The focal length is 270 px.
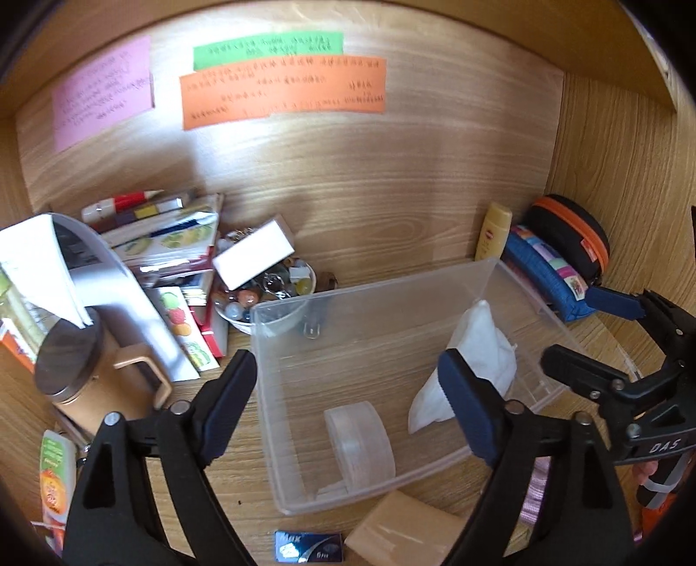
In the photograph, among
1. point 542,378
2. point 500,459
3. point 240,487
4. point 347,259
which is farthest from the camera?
point 347,259

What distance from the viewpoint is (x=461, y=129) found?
27.3 centimetres

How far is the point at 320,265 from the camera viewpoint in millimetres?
336

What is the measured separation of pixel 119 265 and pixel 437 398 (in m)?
0.239

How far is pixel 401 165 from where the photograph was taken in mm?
287

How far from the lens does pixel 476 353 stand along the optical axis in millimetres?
159

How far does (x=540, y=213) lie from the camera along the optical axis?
32.0 cm

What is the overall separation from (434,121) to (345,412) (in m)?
0.306

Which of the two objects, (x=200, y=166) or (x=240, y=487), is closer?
(x=240, y=487)

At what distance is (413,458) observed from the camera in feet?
0.586

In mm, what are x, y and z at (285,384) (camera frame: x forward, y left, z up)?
(235, 60, -97)

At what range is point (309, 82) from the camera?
0.669 ft

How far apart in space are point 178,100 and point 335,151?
0.176 m

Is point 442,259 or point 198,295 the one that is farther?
point 442,259

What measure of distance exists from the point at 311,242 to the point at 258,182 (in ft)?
0.317

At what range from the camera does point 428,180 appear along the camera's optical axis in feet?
1.011

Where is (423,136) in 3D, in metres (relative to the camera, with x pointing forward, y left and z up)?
(0.270, -0.087, 0.168)
